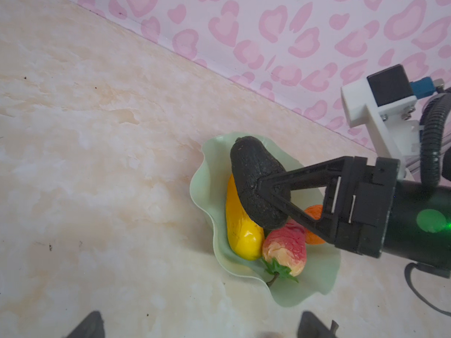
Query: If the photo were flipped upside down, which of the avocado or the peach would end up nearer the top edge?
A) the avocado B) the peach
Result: B
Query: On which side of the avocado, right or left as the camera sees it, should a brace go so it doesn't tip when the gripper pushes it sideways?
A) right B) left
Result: A
